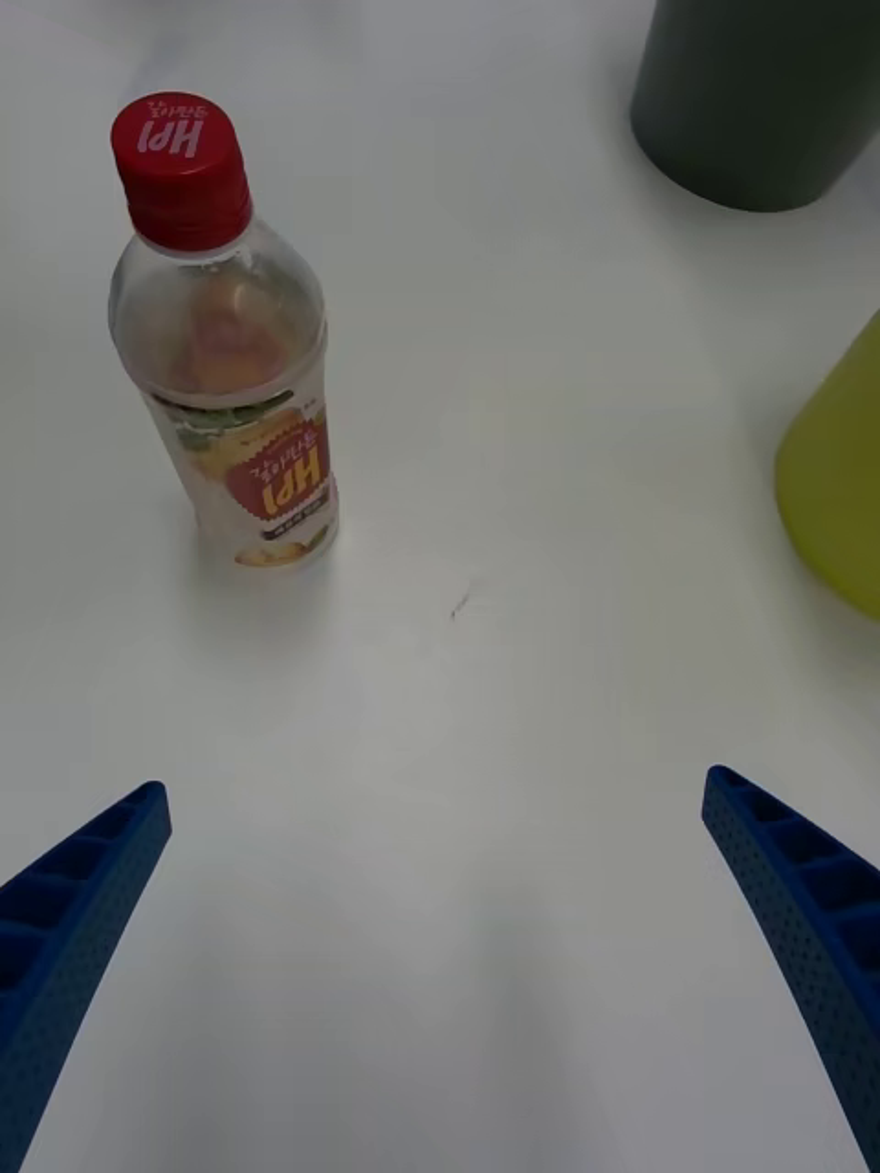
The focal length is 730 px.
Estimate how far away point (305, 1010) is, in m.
0.28
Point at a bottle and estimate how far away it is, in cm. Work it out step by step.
Position in the image: (226, 349)
Edges: (128, 374), (319, 284)
Size in the image = sqrt((319 - 128)^2 + (374 - 284)^2) = 211 px
True size: about 6.4 cm
Distance from the camera = focal length * true size / size in the image = 730 * 6.4 / 211 = 22.1 cm
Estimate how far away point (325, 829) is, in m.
0.31
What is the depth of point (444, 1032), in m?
0.28
